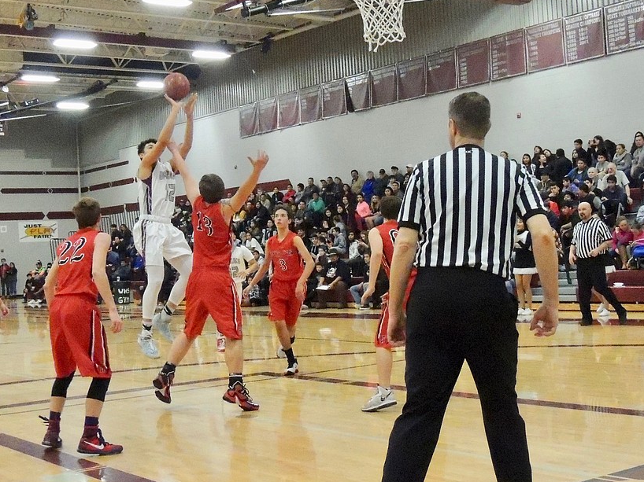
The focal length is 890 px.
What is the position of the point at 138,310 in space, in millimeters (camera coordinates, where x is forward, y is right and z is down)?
(21439, -4405, 1684)

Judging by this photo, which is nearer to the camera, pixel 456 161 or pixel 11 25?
pixel 456 161

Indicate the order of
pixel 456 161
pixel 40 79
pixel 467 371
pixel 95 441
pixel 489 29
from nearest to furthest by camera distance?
1. pixel 456 161
2. pixel 95 441
3. pixel 467 371
4. pixel 489 29
5. pixel 40 79

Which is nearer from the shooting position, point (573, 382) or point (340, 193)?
point (573, 382)

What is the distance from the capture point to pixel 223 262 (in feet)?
22.2

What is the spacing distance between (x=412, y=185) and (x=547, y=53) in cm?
1717

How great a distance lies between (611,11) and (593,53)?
902 mm

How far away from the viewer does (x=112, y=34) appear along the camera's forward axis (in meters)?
25.0

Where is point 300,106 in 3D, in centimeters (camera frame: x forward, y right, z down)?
(2572, -63, -390)

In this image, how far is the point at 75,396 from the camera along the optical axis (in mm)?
8029

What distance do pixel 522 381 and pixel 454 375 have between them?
439 centimetres

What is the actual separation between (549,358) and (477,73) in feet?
43.1

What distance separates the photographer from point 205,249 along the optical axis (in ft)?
22.1

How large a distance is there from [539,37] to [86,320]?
53.0 ft

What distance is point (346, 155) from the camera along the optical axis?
24452mm

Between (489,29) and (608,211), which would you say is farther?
(489,29)

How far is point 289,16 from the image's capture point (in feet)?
81.6

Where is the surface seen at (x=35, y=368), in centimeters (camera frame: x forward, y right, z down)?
(1056, -340, 151)

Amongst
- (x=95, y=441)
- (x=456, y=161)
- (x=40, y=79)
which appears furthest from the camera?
(x=40, y=79)

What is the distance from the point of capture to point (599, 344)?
9.90 metres

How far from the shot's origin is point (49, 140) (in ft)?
122

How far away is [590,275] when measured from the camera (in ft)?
40.8

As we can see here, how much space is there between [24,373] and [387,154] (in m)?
14.6
